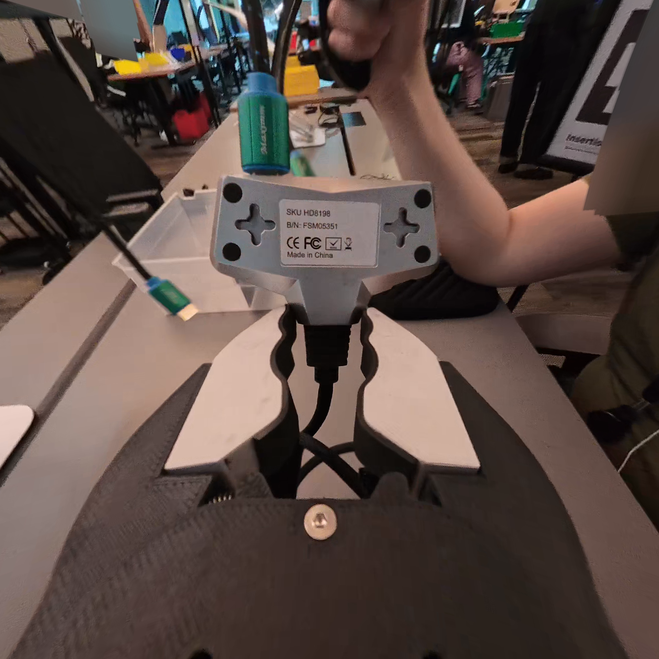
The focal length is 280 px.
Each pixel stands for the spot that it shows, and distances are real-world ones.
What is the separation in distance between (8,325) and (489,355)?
2.298ft

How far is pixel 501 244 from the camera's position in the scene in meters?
0.344

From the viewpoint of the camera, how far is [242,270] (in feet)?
0.379

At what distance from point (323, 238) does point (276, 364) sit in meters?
0.056

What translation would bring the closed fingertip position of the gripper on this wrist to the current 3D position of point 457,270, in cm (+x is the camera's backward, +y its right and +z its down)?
(-24.6, 18.0, -7.3)

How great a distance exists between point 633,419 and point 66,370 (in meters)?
0.676

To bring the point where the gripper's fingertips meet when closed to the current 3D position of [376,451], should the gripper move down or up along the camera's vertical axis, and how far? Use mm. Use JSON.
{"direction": "down", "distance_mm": 40}

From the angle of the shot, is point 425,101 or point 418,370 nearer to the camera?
point 418,370

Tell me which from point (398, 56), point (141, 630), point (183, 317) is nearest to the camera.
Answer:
point (141, 630)

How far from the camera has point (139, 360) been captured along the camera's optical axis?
365mm

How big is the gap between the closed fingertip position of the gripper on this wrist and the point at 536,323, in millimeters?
516

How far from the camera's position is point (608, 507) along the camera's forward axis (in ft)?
0.743

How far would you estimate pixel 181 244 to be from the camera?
1.572 feet

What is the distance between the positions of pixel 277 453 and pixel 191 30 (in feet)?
11.613

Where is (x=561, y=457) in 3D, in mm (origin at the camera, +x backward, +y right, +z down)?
(-253, 212, 117)

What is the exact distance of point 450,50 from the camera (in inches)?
132.59

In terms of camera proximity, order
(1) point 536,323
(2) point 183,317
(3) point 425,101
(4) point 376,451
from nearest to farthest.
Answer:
(4) point 376,451 → (3) point 425,101 → (2) point 183,317 → (1) point 536,323

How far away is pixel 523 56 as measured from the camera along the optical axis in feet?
6.927

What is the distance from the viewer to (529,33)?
6.724 ft

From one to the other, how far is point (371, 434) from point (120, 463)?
2.32 inches

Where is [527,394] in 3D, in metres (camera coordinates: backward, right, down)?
(-0.297, 0.212, 0.069)

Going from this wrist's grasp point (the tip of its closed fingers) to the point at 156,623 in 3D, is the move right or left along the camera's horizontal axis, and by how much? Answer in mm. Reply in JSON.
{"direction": "left", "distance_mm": 24}

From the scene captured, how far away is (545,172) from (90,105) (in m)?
2.935

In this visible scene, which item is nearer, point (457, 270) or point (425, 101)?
point (425, 101)

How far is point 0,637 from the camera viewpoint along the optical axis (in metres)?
0.200

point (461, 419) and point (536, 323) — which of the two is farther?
point (536, 323)

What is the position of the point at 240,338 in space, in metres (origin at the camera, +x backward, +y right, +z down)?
(-0.104, -0.034, 0.004)
